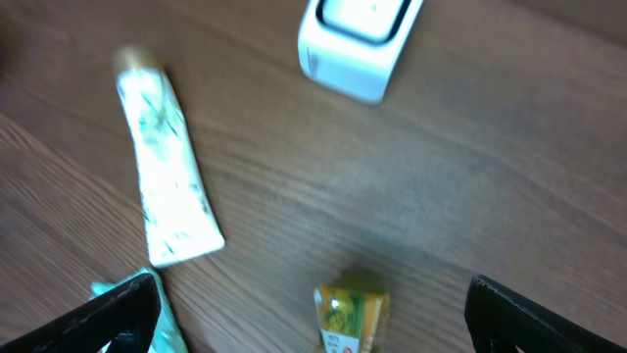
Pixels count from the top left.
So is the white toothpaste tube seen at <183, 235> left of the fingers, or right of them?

left

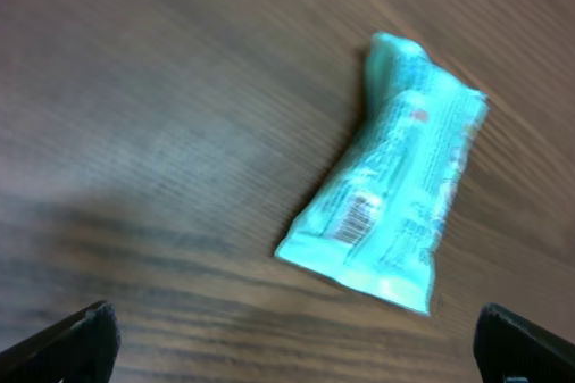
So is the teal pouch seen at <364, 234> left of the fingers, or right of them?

right

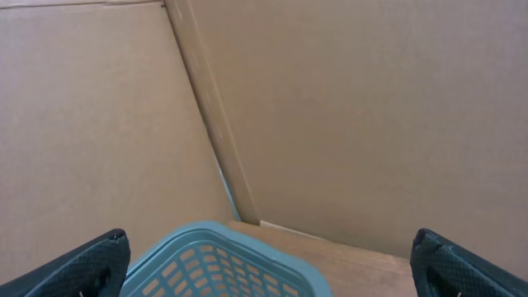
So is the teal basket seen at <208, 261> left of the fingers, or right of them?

left

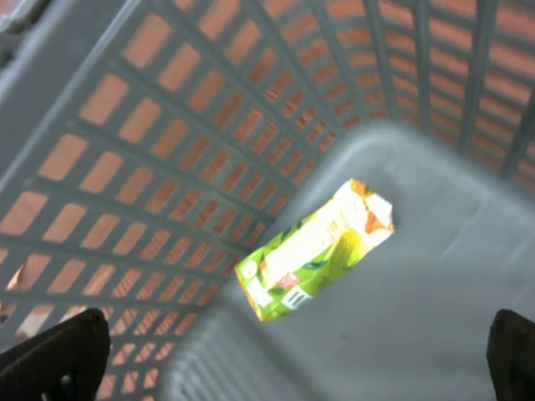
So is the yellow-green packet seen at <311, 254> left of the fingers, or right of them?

right

